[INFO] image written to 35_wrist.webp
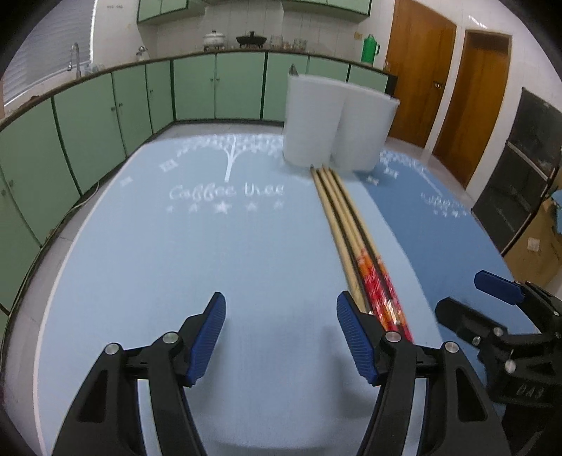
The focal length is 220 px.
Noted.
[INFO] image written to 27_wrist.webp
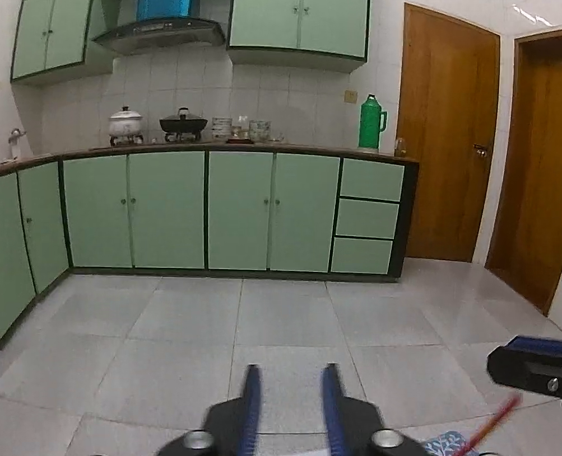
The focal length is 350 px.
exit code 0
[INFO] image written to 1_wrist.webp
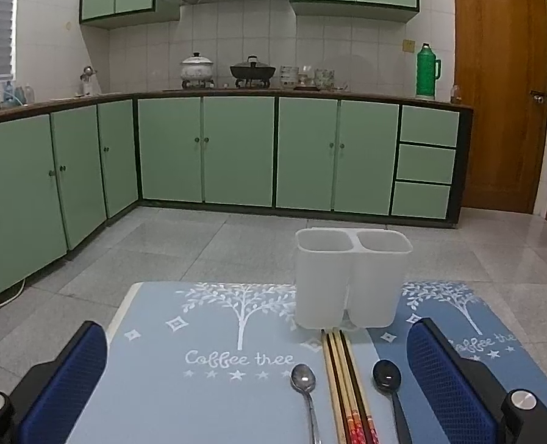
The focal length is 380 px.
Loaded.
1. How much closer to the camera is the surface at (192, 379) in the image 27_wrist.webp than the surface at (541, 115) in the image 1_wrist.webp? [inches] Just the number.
46.3
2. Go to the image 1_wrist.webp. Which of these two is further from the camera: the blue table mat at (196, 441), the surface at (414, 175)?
surface at (414, 175)
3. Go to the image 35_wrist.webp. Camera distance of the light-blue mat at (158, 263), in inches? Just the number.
6.1
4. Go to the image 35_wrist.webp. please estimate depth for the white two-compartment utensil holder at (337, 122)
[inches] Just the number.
9.3
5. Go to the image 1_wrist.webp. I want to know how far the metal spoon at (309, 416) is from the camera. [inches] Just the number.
13.8
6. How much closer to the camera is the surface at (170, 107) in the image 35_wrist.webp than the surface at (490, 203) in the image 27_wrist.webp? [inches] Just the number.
32.1
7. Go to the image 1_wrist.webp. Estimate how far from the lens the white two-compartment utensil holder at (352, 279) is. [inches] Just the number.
18.4
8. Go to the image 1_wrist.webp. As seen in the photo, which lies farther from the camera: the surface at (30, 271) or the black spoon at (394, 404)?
surface at (30, 271)
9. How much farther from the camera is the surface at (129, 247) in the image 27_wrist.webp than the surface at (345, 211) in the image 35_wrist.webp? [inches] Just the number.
67.8
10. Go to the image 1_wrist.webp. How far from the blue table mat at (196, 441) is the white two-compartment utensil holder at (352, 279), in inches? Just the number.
10.7
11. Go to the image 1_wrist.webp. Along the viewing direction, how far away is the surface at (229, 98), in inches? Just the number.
84.5
